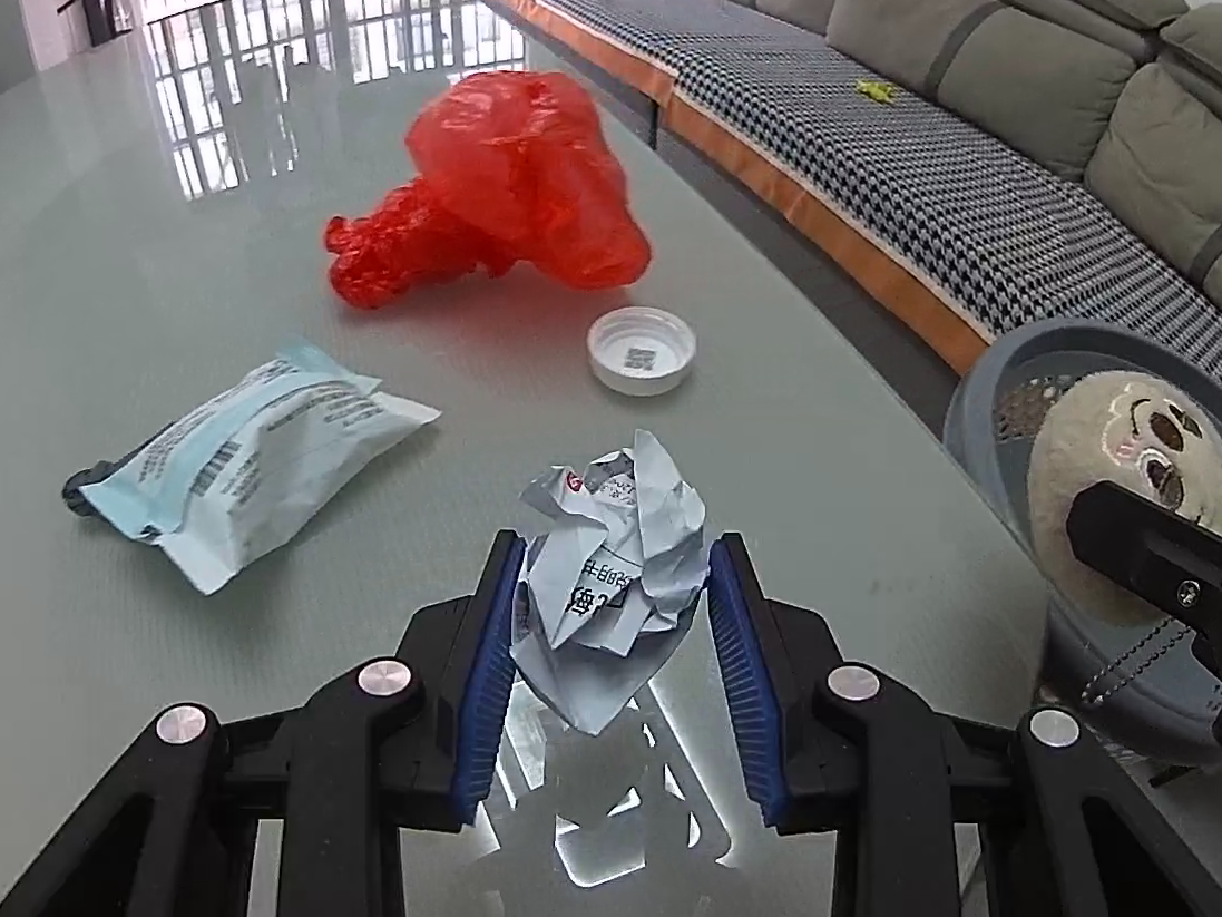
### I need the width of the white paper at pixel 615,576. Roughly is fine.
3 cm

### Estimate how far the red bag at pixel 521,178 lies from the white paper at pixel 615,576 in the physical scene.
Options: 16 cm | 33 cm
16 cm

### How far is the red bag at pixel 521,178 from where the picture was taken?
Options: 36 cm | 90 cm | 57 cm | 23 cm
23 cm

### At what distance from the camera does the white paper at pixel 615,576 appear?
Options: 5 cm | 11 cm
11 cm

